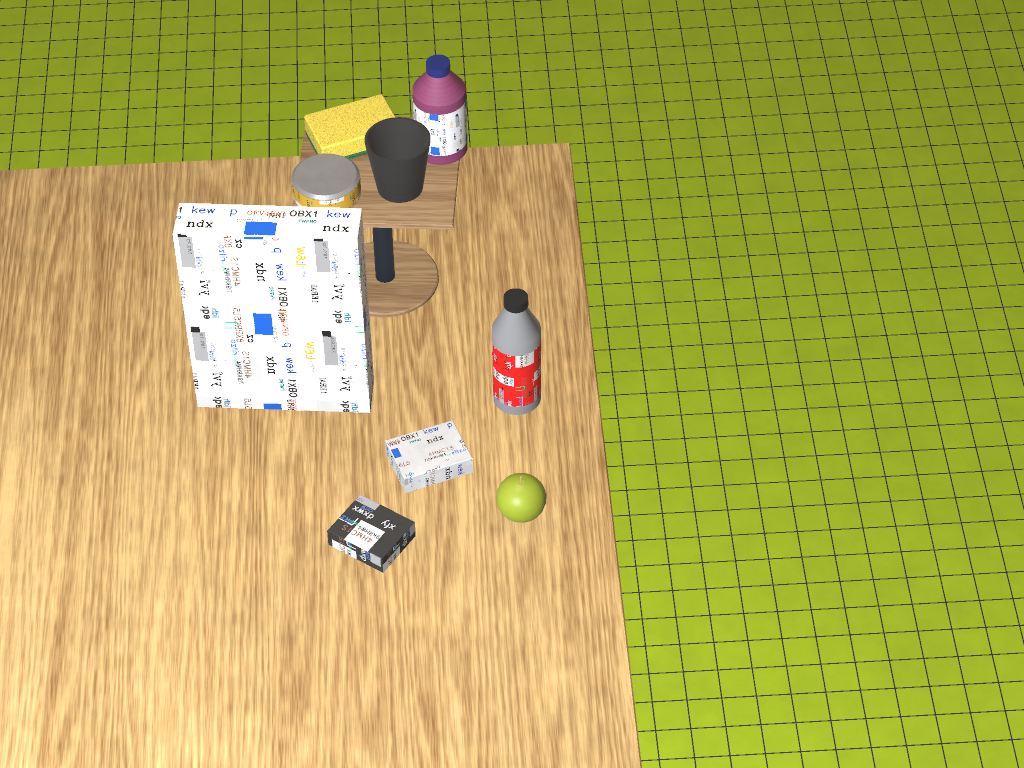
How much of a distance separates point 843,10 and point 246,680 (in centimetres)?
226.2

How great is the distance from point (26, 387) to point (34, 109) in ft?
4.663

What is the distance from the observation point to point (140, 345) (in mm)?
3355

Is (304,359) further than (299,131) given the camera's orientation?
No

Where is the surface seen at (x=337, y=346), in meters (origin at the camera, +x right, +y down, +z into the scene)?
(-0.213, -0.046, 3.185)

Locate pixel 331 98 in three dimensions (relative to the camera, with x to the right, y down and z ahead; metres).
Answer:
(-0.321, -0.507, 4.632)

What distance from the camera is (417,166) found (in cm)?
319.8

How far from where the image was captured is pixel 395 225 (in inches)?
126.73

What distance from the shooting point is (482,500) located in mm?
3170

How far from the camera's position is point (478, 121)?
4586mm

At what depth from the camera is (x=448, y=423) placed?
3221mm

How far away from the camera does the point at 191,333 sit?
318.2cm

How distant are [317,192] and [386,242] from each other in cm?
18.5

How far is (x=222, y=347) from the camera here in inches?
125.88

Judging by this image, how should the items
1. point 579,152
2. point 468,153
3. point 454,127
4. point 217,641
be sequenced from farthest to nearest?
1. point 579,152
2. point 468,153
3. point 454,127
4. point 217,641

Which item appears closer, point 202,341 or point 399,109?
point 202,341

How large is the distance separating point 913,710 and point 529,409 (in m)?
0.831
